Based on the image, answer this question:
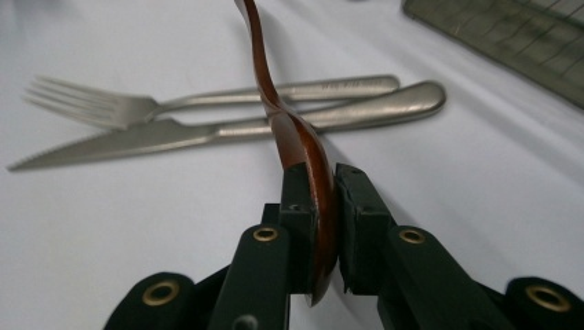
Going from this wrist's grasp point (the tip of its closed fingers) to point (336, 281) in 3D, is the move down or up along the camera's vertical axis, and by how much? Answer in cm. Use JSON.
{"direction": "down", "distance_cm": 3.3}

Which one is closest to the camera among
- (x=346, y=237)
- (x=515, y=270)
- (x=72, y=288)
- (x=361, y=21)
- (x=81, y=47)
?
(x=346, y=237)

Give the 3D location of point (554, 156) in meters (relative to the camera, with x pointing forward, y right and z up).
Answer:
(0.119, 0.105, 0.004)

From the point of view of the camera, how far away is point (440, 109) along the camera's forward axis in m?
0.136

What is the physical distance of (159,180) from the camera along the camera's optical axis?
5.70 inches

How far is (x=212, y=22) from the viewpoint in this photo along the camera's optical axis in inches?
7.90

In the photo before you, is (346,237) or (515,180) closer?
(346,237)

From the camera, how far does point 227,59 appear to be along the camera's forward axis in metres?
0.179

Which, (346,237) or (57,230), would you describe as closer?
(346,237)

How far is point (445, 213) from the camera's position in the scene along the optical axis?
4.54 inches

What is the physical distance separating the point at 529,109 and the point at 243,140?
5.11 inches

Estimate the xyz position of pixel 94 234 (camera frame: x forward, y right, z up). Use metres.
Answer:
(0.137, -0.091, -0.032)

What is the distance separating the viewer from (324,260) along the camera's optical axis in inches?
3.16

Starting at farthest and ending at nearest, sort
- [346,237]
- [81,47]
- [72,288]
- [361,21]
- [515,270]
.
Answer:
[81,47] → [361,21] → [72,288] → [515,270] → [346,237]

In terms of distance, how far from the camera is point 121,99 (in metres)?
0.177

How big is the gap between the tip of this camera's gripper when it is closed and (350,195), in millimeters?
31

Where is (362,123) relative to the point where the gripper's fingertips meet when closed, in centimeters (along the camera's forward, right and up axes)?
(2.6, 2.4, 2.8)

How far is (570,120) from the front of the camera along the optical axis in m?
0.125

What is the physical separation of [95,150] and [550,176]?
0.210 meters

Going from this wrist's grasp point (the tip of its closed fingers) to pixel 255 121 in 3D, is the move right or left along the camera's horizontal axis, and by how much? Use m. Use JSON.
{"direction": "left", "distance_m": 0.026}

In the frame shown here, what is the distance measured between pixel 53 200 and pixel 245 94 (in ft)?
0.371

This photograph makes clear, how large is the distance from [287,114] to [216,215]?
53 mm

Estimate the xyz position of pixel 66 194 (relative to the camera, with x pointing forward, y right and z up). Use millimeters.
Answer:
(152, -115, -15)

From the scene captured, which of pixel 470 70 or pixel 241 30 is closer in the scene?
pixel 470 70

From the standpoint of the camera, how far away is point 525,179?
116 millimetres

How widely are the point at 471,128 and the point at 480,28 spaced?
0.051 metres

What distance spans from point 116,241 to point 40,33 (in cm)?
21.4
